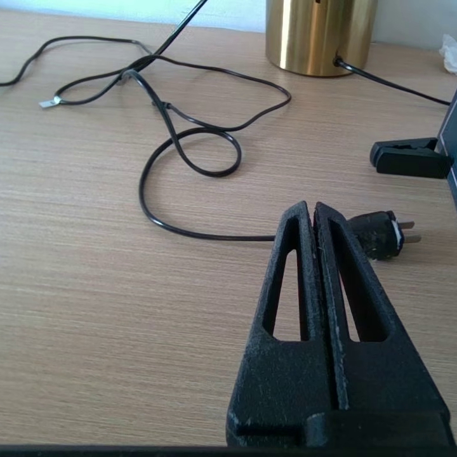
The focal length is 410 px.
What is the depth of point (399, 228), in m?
0.268
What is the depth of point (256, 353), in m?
0.078
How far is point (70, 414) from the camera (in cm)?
19.5
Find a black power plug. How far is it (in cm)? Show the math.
Pixel: (375, 226)
Opposite edges: (375, 212), (397, 255)
Span in the image = sqrt((397 - 375)^2 + (255 - 212)^2) = 48 px
Real span ≈ 3.1 cm
Distance from the camera = focal length * real span / span in the image = 410 * 3.1 / 48 = 26.5 cm
